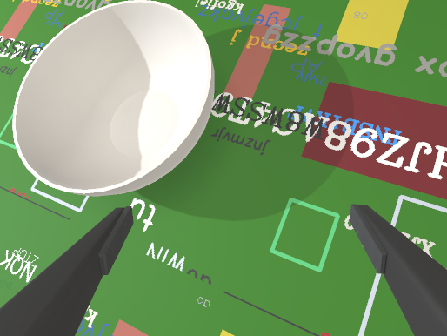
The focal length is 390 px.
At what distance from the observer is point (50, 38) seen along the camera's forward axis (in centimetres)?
48.8

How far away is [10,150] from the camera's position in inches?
17.40

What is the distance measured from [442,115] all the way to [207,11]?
263 millimetres

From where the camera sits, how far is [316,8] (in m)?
0.39

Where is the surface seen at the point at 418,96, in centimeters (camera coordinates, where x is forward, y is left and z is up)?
(33.5, -16.8, 6.1)

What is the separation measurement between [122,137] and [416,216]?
27.8cm

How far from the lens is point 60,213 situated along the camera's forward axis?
0.40 metres

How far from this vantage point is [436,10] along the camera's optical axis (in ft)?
1.17

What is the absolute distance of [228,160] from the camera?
1.197 feet

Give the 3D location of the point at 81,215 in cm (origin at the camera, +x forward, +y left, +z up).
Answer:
(38.9, 13.8, -4.6)

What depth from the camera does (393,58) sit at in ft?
1.16

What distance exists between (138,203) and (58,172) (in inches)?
2.97

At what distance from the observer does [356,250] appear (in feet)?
1.01

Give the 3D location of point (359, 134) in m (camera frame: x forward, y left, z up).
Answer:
(0.339, -0.118, 0.029)

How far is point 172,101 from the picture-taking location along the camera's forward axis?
0.40m
